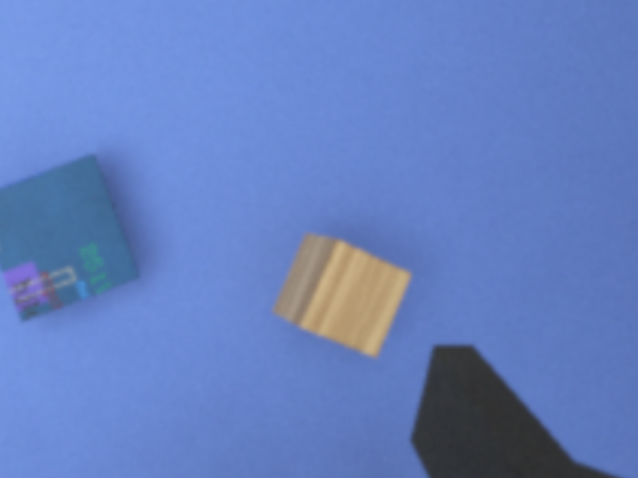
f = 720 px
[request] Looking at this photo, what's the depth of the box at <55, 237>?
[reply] 35.4 centimetres
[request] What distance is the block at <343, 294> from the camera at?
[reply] 39.6 centimetres
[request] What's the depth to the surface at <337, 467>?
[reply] 46.3 centimetres
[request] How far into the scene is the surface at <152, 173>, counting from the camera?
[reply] 40.2 centimetres
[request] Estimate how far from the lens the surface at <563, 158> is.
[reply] 51.5 centimetres
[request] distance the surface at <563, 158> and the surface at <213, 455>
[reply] 32.3 centimetres
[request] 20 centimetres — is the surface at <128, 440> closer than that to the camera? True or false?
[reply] False
